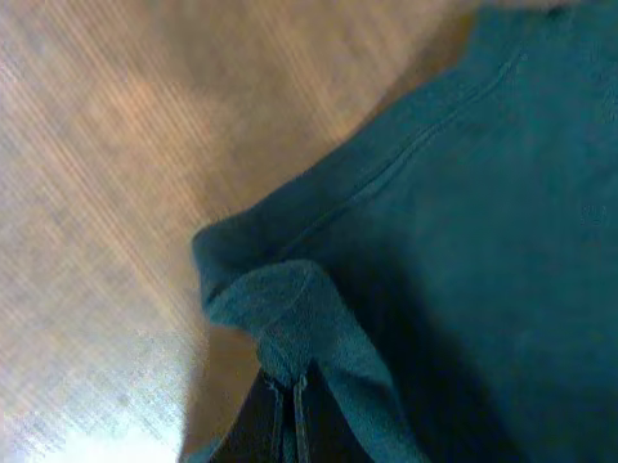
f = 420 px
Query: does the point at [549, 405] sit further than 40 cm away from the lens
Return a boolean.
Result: False
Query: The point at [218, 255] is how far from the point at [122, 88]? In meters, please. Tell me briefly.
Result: The point at [218, 255] lies at a distance from the point at [122, 88] of about 0.065 m.
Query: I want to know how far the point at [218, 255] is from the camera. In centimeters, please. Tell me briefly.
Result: The estimated depth of the point at [218, 255] from the camera is 15.2 cm.
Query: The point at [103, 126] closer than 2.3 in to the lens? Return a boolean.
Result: False
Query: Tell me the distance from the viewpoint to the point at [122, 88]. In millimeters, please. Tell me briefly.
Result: The range from the camera to the point at [122, 88] is 136 mm.
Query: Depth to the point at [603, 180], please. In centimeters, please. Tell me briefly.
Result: From where the picture was taken, the point at [603, 180] is about 19.8 cm away.
